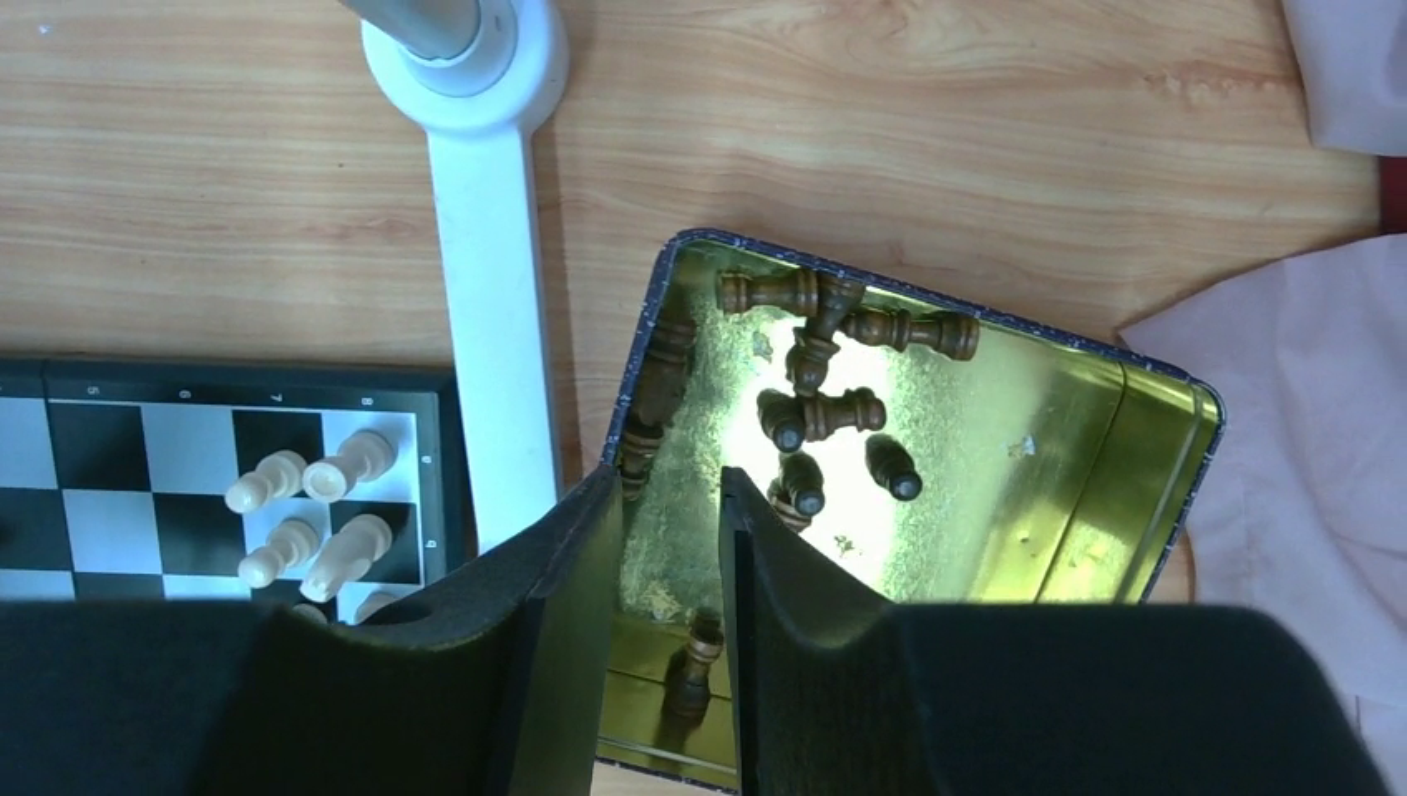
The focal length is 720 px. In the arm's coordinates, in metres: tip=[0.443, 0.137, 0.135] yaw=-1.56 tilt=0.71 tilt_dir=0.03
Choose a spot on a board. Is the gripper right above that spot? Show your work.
Board: pixel (133, 438)
Where the gripper would land: (684, 402)
Error right in the picture ≈ -0.191 m
Error up in the picture ≈ -0.012 m
Picture right, in the arm's axes = (cos(yaw), sin(yaw)) = (cos(-1.56), sin(-1.56)) = (0.011, -1.000)
Picture up, in the arm's axes = (-sin(yaw), cos(yaw)) = (1.000, 0.011)
Move = error right × picture right + error up × picture up = -0.191 × (0.011, -1.000) + (-0.012) × (1.000, 0.011) = (-0.014, 0.191) m
New position = tip + move = (0.443, 0.137) + (-0.014, 0.191) = (0.429, 0.328) m
Length of the move = √((-0.014)² + 0.191²) = 0.192 m
Lined up (within 0.02 m)? 0.192 ≥ 0.02, so no
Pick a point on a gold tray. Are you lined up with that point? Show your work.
Gold tray: pixel (1057, 431)
Where the gripper would land: (684, 402)
Error right in the picture ≈ 0.135 m
Error up in the picture ≈ -0.010 m
Picture right, in the arm's axes = (cos(yaw), sin(yaw)) = (cos(-1.56), sin(-1.56)) = (0.011, -1.000)
Picture up, in the arm's axes = (-sin(yaw), cos(yaw)) = (1.000, 0.011)
Move = error right × picture right + error up × picture up = 0.135 × (0.011, -1.000) + (-0.010) × (1.000, 0.011) = (-0.009, -0.135) m
New position = tip + move = (0.443, 0.137) + (-0.009, -0.135) = (0.434, 0.002) m
Length of the move = √((-0.009)² + (-0.135)²) = 0.135 m
Lined up (within 0.02 m)? 0.135 ≥ 0.02, so no
